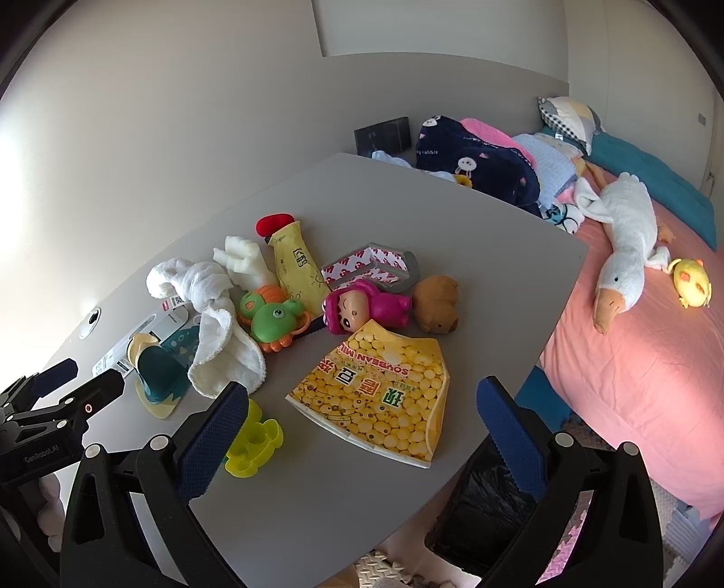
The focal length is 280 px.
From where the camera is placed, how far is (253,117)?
36.2 centimetres

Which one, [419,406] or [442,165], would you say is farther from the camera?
[442,165]

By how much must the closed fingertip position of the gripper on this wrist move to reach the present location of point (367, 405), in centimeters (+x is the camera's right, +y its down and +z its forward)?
(0.2, 2.7, 3.7)

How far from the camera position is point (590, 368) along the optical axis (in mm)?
570

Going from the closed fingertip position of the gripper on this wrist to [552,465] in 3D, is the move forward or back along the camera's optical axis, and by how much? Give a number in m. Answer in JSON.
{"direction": "back", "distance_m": 0.074}

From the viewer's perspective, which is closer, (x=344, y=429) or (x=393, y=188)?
(x=344, y=429)

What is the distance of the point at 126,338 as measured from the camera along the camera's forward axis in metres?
0.220

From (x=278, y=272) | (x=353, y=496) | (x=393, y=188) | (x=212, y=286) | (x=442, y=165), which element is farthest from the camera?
(x=442, y=165)

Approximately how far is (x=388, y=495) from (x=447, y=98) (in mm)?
887

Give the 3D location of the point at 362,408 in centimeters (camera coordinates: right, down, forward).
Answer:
(0.1, 6.5, 16.6)

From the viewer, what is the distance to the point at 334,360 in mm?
189

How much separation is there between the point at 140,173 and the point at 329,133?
359 mm

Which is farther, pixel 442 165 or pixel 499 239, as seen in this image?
pixel 442 165

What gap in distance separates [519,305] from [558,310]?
41mm

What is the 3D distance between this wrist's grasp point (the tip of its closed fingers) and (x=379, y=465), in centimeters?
7.0

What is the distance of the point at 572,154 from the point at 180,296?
5.119 feet

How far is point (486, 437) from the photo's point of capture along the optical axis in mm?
154

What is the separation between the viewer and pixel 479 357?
7.57 inches

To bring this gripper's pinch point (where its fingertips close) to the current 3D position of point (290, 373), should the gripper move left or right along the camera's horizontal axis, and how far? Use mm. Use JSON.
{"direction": "left", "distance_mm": 56}

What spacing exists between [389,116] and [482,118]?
0.494m

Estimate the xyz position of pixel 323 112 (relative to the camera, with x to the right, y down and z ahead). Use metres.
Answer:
(-0.073, -0.369, 0.439)

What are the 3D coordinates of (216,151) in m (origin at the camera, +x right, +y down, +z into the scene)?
(-0.235, -0.248, 0.356)

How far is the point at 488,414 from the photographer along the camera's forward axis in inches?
3.56

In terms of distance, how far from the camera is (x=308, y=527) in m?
0.130

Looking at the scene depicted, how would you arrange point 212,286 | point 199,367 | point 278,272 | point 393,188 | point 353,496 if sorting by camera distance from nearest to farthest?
point 353,496 → point 199,367 → point 212,286 → point 278,272 → point 393,188

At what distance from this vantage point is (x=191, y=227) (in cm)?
39.4

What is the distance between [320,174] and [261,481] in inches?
17.79
